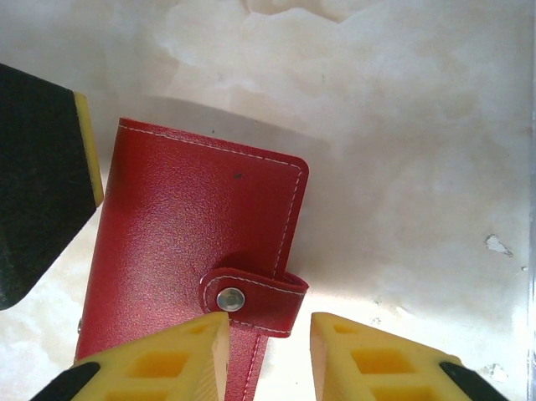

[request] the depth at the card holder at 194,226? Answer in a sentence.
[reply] Seen from the camera, the card holder at 194,226 lies at a depth of 11.4 cm.
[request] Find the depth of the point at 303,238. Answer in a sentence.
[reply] The z-distance from the camera to the point at 303,238 is 13.5 cm.
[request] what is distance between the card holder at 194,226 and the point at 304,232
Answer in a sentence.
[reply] The Euclidean distance from the card holder at 194,226 to the point at 304,232 measures 4.6 cm.
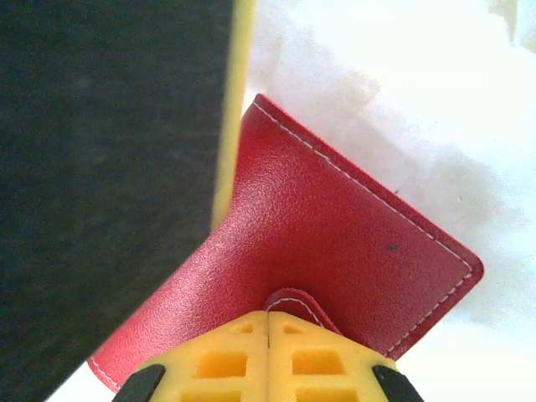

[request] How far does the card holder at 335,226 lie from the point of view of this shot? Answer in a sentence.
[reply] Seen from the camera, the card holder at 335,226 lies at a depth of 8.8 cm.
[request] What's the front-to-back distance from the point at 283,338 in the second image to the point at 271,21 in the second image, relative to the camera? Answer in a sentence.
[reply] Relative to the point at 283,338 in the second image, the point at 271,21 in the second image is further back by 2.2 cm.
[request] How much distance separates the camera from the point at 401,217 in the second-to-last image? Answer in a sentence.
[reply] Along the camera's viewing axis, the point at 401,217 in the second-to-last image is 13.0 cm out.
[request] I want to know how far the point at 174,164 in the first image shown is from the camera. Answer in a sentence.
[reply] The image puts the point at 174,164 in the first image shown at a depth of 11.3 cm.
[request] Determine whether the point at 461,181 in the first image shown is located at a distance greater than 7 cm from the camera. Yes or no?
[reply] Yes.
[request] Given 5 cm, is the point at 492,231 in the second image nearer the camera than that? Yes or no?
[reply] No.
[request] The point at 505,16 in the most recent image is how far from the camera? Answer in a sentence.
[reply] The range from the camera to the point at 505,16 in the most recent image is 8.5 cm.
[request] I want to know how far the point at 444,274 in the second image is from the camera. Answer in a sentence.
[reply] Seen from the camera, the point at 444,274 in the second image lies at a depth of 8.3 cm.
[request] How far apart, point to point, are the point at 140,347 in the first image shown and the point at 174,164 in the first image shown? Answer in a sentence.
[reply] The distance of the point at 140,347 in the first image shown from the point at 174,164 in the first image shown is about 6.2 cm.
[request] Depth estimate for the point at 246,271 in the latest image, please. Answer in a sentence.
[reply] From the look of it, the point at 246,271 in the latest image is 9.4 cm from the camera.
